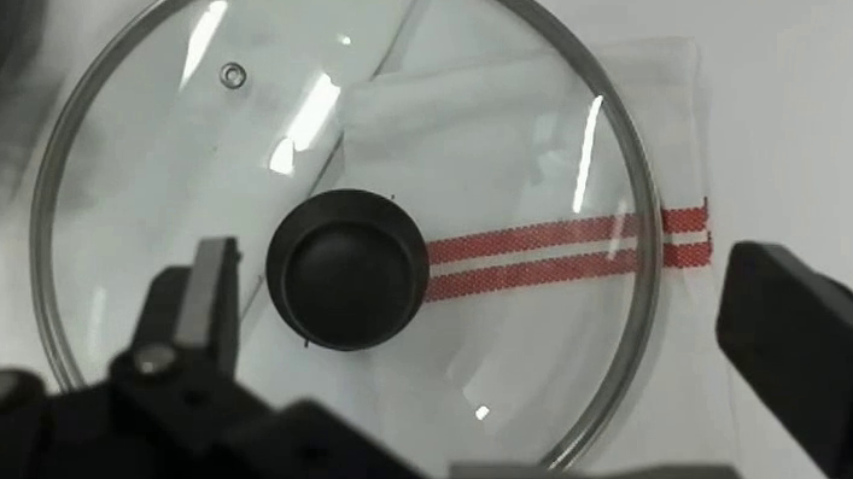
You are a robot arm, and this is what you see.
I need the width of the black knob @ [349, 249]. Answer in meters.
0.056 meters
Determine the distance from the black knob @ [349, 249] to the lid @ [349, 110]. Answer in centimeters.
7.6 centimeters
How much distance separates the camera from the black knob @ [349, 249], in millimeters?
302 millimeters
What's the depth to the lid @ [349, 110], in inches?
14.1 inches
